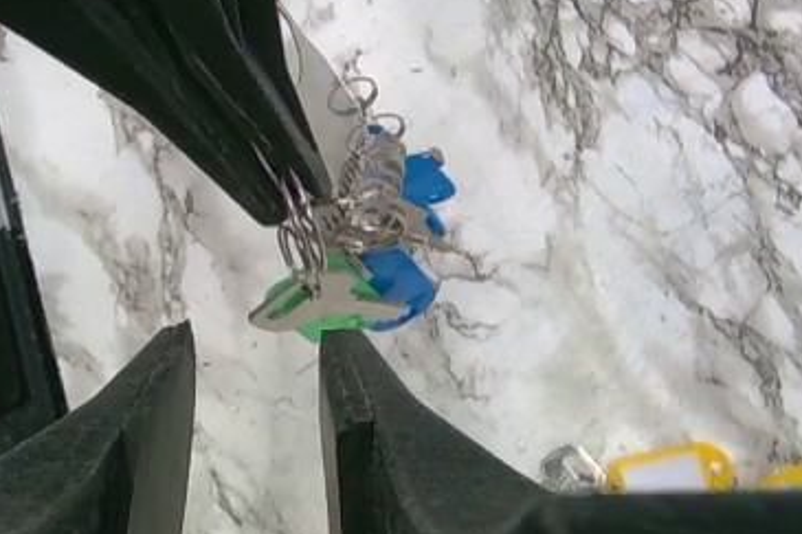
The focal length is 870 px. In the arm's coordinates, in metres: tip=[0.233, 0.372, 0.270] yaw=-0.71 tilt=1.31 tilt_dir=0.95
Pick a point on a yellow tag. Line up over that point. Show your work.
Yellow tag: pixel (695, 466)
Going straight down, the gripper lands at: (473, 500)
Gap right in the image: about 0.090 m
Gap up in the image: about 0.007 m
Image right, in the arm's axes = (cos(yaw), sin(yaw)) = (cos(-0.71), sin(-0.71)) = (0.758, -0.652)
Image up, in the arm's axes = (-sin(yaw), cos(yaw)) = (0.652, 0.758)
Move = gap right * image right + gap up * image up = 0.090 * (0.758, -0.652) + 0.007 * (0.652, 0.758) = (0.073, -0.053) m
Target = tip + move = (0.233, 0.372) + (0.073, -0.053) = (0.306, 0.319) m
Length of the move = sqrt(0.073^2 + (-0.053)^2) = 0.090 m
Lined up to begin with (within 0.02 m)? 0.090 >= 0.02, so no
